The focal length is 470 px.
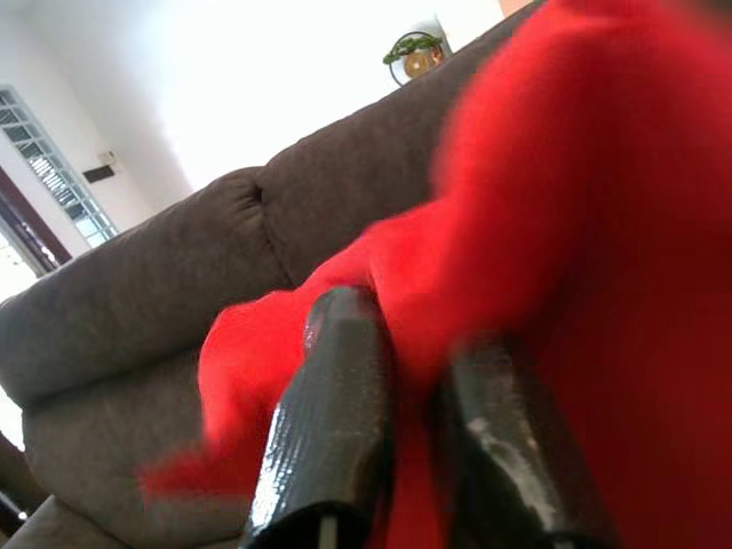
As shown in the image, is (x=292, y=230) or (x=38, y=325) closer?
(x=292, y=230)

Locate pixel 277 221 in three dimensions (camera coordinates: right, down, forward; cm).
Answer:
(-13.0, -7.3, 65.4)

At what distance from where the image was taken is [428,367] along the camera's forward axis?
67 mm

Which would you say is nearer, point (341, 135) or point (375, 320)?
point (375, 320)

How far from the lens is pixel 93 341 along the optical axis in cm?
77.0

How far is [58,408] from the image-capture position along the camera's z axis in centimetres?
85.5

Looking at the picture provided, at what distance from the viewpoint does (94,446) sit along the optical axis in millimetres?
817

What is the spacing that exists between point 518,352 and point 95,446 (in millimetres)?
953

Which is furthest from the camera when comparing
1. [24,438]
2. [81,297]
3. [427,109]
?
[24,438]

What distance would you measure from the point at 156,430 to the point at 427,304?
2.745 ft

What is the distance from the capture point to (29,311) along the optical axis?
0.806m

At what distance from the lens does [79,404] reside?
0.837 meters

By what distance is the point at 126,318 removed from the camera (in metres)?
0.737

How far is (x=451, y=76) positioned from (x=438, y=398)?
1.803 feet

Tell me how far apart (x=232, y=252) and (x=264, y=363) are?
608 mm

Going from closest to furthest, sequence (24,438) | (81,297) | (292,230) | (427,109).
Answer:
(427,109) → (292,230) → (81,297) → (24,438)

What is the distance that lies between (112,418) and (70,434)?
10.7 cm

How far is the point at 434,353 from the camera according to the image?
2.63 inches

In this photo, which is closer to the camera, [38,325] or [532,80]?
[532,80]

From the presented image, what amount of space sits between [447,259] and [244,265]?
0.642 meters

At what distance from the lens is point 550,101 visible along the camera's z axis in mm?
62

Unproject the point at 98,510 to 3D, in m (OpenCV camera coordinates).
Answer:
(-0.484, 0.426, 0.825)

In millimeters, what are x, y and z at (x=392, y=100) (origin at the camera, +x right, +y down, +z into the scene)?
(29, -218, 584)
